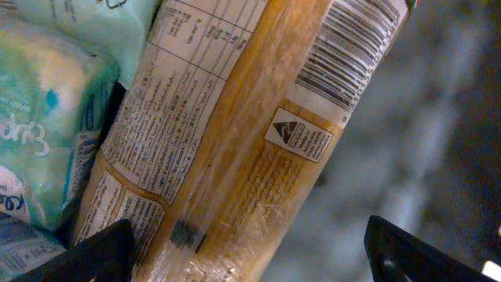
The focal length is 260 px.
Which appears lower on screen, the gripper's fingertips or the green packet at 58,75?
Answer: The gripper's fingertips.
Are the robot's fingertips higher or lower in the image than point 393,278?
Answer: Higher.
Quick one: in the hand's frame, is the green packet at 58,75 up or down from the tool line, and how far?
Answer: Up: 54 mm.
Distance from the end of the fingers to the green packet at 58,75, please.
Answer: Approximately 87 mm.
